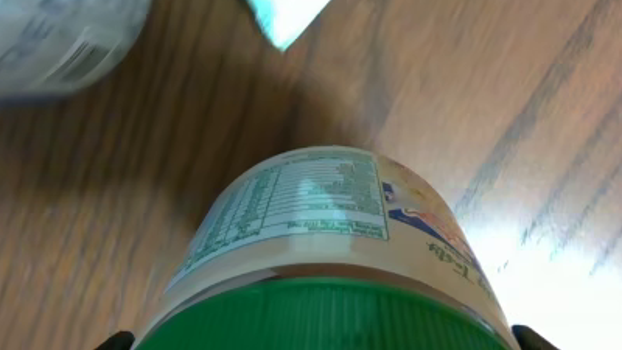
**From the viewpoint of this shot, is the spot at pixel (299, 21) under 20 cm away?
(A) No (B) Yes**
B

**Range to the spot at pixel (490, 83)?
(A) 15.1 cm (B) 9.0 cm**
A

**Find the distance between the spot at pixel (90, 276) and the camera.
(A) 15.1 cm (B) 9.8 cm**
A

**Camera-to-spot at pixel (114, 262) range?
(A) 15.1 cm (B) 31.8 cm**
A

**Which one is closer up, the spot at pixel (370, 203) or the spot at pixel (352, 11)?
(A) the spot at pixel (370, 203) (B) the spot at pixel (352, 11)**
A

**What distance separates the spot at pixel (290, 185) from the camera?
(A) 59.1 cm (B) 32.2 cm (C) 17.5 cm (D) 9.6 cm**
D

